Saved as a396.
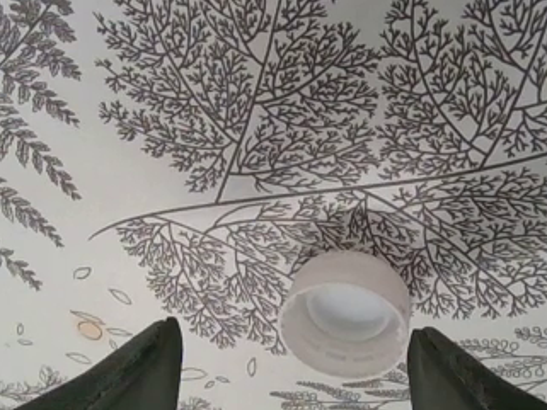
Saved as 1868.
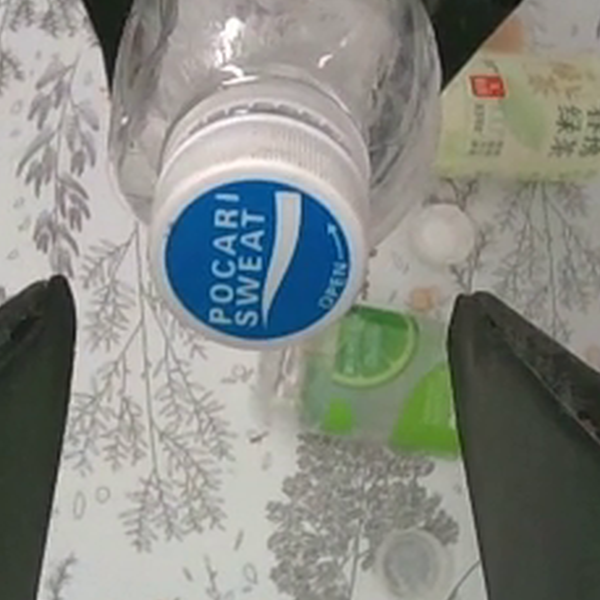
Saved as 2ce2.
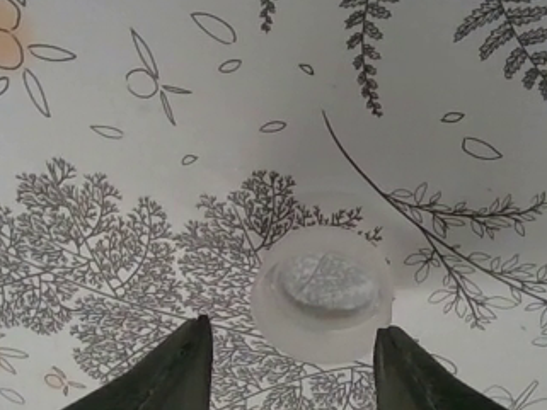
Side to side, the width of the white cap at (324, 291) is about thirty-five millimetres.
